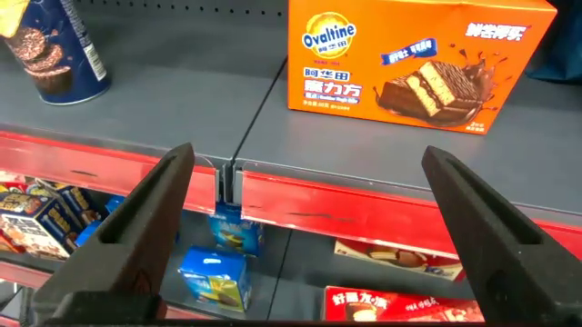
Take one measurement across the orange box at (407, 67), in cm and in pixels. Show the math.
Real size ≈ 17.6 cm
Opposite edges: (287, 67), (525, 67)
Size in pixels = 525 - 287 = 238 px
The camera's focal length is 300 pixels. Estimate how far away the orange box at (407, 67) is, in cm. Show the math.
Depth = focal length × real size / size in pixels = 300 × 17.6 / 238 = 22.2 cm
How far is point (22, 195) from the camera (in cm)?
53.9
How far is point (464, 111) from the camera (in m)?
0.240
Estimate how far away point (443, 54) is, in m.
0.218
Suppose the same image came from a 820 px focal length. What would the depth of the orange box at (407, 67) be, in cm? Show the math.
Depth = focal length × real size / size in pixels = 820 × 17.6 / 238 = 60.6 cm
